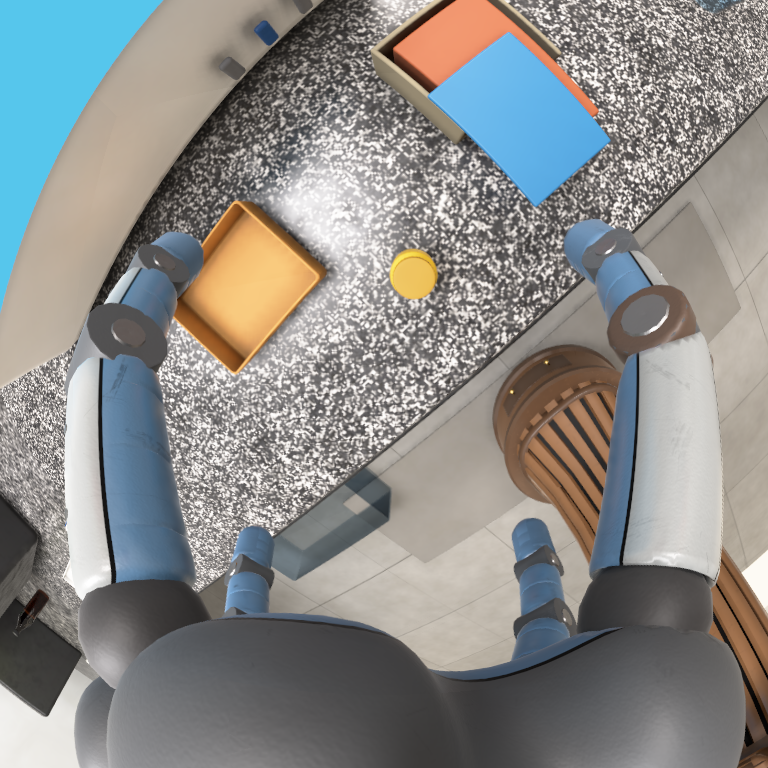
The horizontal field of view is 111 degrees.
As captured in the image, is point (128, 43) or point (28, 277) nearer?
point (128, 43)

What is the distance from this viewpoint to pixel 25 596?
3.924 feet

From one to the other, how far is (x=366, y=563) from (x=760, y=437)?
2.469 meters

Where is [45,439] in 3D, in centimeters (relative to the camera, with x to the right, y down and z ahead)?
(-84.3, 13.8, 72.6)

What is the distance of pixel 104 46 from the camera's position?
174mm

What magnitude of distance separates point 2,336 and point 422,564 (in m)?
2.090

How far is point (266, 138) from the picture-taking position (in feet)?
1.538

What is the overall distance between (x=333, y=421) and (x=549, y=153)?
50.2 centimetres

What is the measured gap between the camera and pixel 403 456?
1.716 m

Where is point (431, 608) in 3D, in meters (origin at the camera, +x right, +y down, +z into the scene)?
(0.295, 1.396, 2.179)

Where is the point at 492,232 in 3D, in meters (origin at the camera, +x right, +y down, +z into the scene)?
(0.150, -0.210, 0.507)

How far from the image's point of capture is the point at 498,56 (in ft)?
1.083

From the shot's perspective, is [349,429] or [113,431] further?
[349,429]

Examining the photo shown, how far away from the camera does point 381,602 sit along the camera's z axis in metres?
2.176

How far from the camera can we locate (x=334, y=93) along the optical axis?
1.442ft

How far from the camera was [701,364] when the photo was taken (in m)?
0.060

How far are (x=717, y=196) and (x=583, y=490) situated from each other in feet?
4.604

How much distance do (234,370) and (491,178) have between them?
18.08 inches

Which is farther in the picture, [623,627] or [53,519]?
[53,519]

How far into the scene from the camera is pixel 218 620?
3.4cm

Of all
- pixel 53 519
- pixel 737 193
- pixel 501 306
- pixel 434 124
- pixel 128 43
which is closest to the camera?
pixel 128 43

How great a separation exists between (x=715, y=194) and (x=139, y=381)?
6.558 ft

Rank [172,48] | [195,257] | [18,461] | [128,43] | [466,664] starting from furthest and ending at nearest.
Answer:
[466,664] → [18,461] → [172,48] → [128,43] → [195,257]
